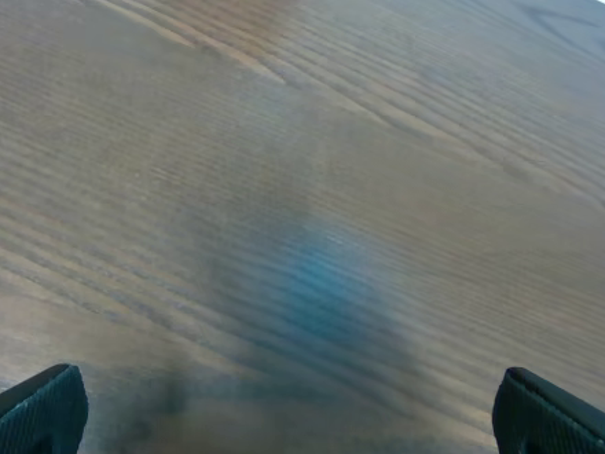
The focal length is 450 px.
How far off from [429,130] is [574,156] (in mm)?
125

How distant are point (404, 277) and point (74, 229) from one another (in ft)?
0.54

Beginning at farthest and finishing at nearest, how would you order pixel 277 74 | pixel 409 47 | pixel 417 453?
pixel 409 47
pixel 277 74
pixel 417 453

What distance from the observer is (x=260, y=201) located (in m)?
0.23

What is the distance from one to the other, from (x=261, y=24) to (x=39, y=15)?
0.14m

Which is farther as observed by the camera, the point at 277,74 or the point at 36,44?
the point at 277,74

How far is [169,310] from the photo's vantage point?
190mm

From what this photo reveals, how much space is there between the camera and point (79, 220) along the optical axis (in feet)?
0.65

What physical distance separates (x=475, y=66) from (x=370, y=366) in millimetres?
277

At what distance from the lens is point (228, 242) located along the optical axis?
0.22 m

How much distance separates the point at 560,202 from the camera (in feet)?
1.01

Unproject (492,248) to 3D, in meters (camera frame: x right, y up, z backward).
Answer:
(0.112, -0.013, -0.267)

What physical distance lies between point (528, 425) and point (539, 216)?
243 millimetres

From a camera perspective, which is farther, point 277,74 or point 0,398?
point 277,74

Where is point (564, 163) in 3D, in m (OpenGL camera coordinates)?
(0.194, 0.047, -0.335)

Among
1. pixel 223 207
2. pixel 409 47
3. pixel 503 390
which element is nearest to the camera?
pixel 503 390

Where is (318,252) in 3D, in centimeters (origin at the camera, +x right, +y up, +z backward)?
(0.8, -1.3, -22.9)

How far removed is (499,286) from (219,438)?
17.2cm

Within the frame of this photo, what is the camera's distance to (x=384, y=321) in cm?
21.9

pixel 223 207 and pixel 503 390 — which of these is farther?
pixel 223 207

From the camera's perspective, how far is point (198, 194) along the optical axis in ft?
0.74

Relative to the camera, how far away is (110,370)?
17.1 centimetres

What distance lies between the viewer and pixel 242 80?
0.28m
